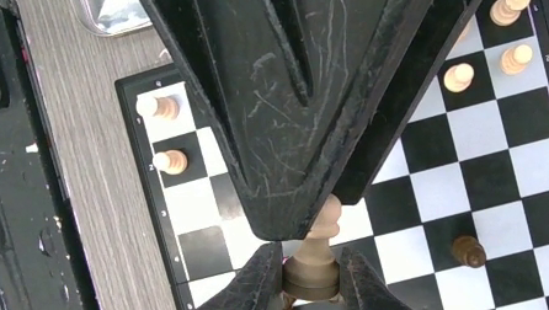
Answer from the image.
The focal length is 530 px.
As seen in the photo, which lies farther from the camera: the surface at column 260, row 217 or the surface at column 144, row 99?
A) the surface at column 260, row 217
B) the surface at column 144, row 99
B
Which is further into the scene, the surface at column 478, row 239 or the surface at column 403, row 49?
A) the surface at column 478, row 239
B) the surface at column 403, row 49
A
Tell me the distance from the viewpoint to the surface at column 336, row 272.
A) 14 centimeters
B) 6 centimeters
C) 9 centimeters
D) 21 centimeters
A
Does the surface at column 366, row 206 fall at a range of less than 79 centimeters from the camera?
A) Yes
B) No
A
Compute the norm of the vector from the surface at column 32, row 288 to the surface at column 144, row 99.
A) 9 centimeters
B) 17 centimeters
B
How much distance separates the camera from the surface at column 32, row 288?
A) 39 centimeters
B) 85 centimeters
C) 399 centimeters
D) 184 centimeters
A
